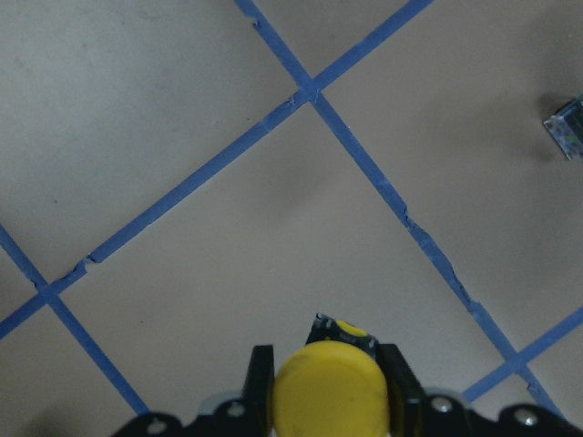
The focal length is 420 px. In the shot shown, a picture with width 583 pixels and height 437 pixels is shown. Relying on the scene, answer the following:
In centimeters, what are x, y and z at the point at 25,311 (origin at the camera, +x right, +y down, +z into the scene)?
(-19.9, 6.9, 31.3)

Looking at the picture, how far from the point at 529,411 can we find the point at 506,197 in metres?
0.215

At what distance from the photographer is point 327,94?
29.0 centimetres

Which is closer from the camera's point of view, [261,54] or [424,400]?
[424,400]

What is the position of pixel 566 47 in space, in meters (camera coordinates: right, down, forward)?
(0.181, -0.114, 0.280)

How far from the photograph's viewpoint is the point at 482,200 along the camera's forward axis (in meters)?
0.291

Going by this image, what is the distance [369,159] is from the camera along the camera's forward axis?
0.292 metres

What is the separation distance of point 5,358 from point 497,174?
0.383 metres

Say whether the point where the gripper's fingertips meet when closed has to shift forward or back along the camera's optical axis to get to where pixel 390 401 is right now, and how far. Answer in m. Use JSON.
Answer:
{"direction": "back", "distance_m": 0.022}

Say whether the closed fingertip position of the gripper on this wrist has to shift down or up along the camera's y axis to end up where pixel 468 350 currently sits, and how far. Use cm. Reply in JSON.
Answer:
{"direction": "down", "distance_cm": 3.6}

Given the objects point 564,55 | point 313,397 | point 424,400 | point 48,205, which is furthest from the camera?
point 48,205

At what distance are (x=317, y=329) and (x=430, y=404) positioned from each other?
67 mm

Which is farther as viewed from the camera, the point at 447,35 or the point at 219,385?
the point at 219,385

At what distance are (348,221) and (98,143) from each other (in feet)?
0.607

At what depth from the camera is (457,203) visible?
0.292 metres

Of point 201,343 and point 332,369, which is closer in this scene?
point 332,369

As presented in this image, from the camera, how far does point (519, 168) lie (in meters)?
0.288

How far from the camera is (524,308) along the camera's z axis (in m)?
0.295

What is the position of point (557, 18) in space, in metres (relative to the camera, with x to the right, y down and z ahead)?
(0.175, -0.133, 0.279)

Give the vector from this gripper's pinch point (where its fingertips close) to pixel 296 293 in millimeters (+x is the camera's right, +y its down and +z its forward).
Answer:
(-10, -4, 142)

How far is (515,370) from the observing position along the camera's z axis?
299mm

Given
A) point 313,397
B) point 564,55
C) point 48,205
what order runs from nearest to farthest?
point 313,397
point 564,55
point 48,205

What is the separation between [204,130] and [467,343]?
23.9cm

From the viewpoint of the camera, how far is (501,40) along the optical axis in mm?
281

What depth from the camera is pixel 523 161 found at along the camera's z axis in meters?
0.287

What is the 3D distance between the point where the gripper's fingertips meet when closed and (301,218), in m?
0.150

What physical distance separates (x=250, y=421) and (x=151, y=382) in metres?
0.236
